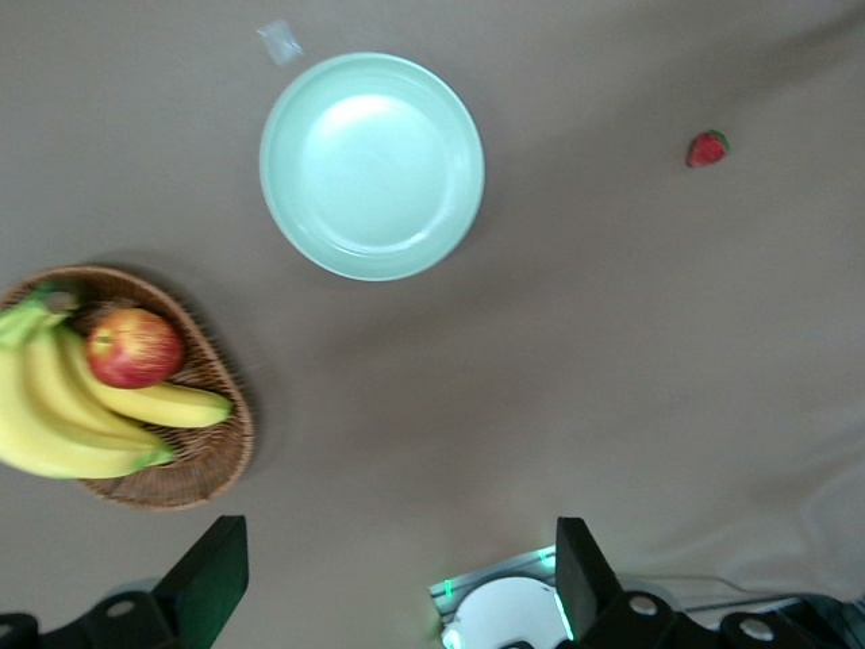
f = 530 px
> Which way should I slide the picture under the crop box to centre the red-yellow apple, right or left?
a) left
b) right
b)
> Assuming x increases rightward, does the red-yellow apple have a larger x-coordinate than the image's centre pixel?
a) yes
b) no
b)
